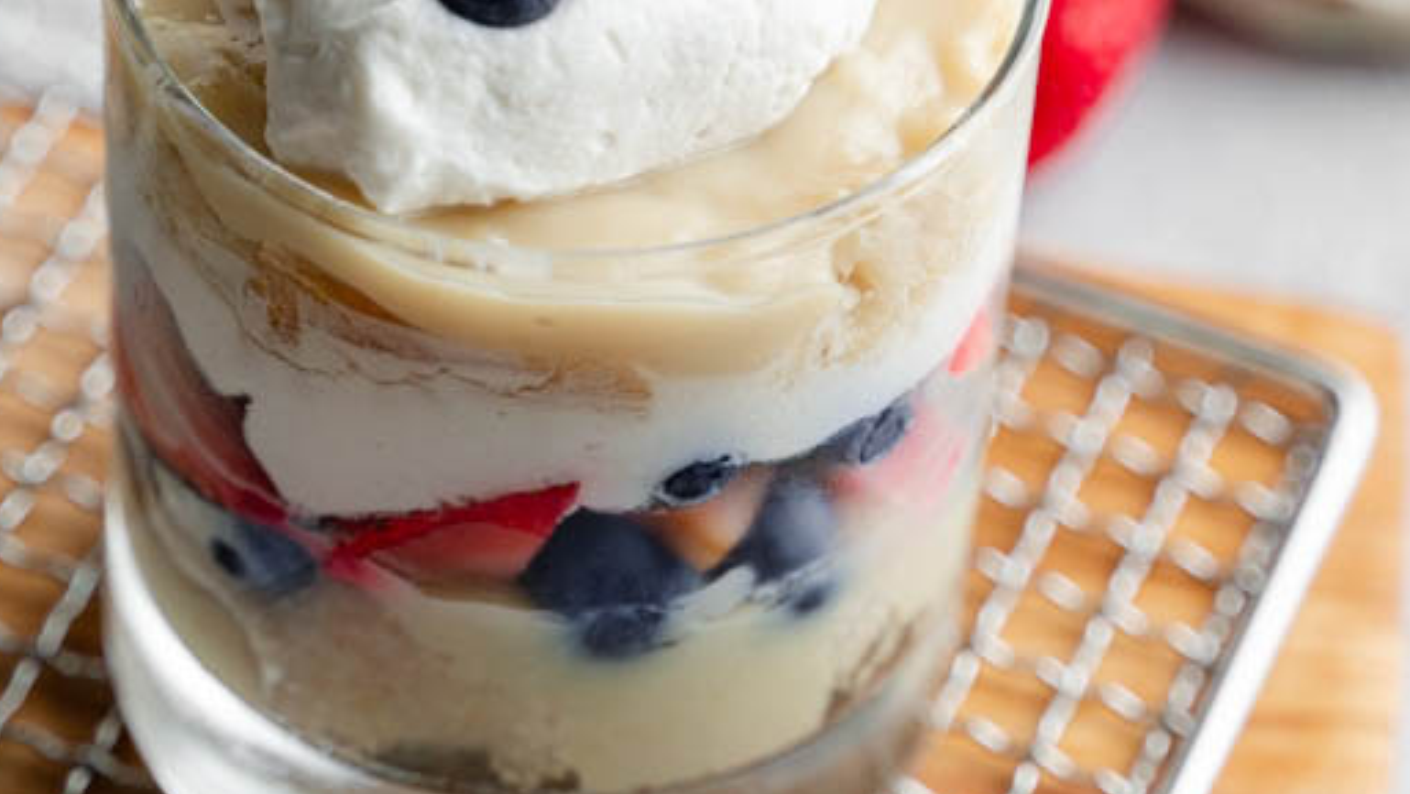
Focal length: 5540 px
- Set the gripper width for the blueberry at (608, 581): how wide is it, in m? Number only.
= 0.013
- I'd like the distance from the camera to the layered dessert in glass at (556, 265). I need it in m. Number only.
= 0.486
